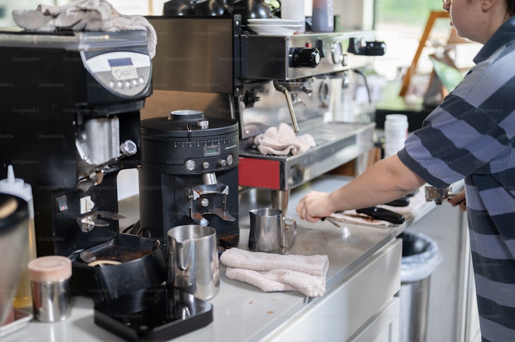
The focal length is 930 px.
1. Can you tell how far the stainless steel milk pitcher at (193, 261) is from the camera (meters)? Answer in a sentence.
The stainless steel milk pitcher at (193, 261) has a depth from the camera of 1.61 m.
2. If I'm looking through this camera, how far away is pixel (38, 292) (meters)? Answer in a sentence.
The camera depth at pixel (38, 292) is 1.54 m.
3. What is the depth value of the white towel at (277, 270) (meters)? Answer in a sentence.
The camera sees the white towel at (277, 270) at a depth of 1.70 m.
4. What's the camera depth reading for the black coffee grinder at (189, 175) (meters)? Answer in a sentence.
Measured from the camera, the black coffee grinder at (189, 175) is 1.78 m away.
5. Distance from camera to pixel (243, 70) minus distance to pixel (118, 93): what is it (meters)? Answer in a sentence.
The camera's distance to pixel (243, 70) is greater than its distance to pixel (118, 93) by 0.48 m.
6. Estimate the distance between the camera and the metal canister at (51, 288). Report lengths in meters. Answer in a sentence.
Seen from the camera, the metal canister at (51, 288) lies at a depth of 1.54 m.
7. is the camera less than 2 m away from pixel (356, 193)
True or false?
True
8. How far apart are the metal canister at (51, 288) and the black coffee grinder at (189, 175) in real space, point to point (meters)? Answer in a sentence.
Taking depth into account, the metal canister at (51, 288) and the black coffee grinder at (189, 175) are 0.37 m apart.
